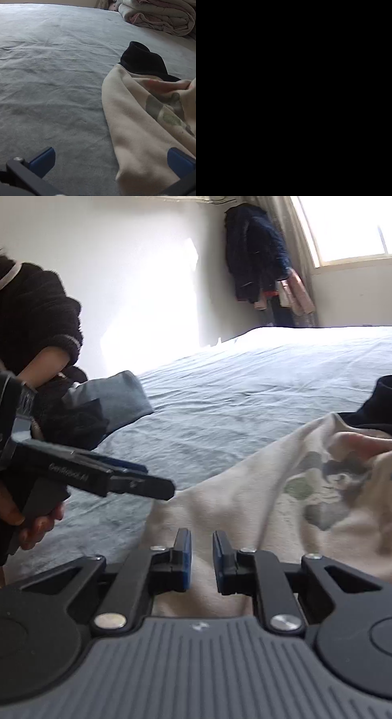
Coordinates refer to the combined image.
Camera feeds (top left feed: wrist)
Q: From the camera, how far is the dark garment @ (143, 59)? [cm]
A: 39.0 cm.
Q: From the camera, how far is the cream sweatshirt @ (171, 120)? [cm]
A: 24.0 cm.
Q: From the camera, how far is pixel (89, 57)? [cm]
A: 42.7 cm.
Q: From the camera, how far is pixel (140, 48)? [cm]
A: 42.4 cm.
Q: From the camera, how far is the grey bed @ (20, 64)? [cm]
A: 33.9 cm.
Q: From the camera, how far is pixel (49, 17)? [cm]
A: 78.9 cm.
